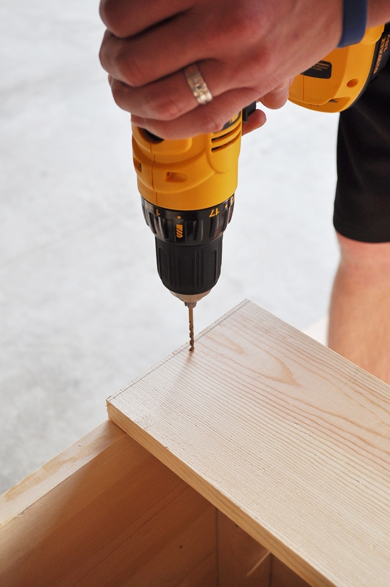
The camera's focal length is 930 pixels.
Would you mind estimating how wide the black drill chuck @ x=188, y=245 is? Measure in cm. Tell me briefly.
I'd say 4.1 centimeters.
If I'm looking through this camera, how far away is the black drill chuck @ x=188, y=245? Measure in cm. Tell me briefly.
57.8 centimeters.
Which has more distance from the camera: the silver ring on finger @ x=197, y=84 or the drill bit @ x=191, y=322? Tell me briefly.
The drill bit sits farther back.
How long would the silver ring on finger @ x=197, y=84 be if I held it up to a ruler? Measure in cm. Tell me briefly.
Roughly 2.2 centimeters.
